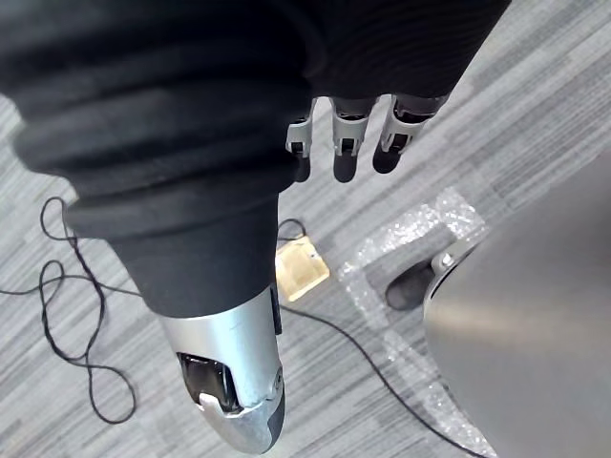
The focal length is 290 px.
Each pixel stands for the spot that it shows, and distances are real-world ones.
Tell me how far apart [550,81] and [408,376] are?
607 mm

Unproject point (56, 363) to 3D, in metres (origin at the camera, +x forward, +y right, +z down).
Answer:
(0.793, -0.662, 0.340)

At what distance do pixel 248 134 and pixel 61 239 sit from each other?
1.036 m

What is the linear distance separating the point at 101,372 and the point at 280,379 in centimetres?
88.1

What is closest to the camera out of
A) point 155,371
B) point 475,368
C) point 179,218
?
point 179,218

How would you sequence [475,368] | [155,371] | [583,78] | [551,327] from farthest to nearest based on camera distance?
1. [155,371]
2. [583,78]
3. [475,368]
4. [551,327]

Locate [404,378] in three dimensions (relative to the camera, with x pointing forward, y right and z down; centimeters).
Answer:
(54.9, 20.2, 26.3)

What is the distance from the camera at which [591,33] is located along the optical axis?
51.6 cm

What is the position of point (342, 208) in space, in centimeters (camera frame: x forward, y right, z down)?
(60.5, 9.3, -6.6)

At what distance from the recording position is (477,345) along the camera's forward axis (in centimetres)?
14.8

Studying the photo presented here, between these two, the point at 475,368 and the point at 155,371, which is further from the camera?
the point at 155,371

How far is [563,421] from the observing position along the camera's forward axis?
0.102 meters

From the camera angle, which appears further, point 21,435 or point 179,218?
point 21,435

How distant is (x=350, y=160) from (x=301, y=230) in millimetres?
462

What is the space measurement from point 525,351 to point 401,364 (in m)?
0.485

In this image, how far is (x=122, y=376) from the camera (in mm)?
725

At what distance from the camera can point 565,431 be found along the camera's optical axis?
101 millimetres

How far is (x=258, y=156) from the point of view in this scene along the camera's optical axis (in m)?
0.058

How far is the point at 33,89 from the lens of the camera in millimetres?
45

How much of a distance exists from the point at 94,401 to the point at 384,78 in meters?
0.973

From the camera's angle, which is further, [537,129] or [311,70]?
[537,129]

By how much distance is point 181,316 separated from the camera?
6.4 centimetres

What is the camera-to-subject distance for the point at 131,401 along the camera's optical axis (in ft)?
2.328
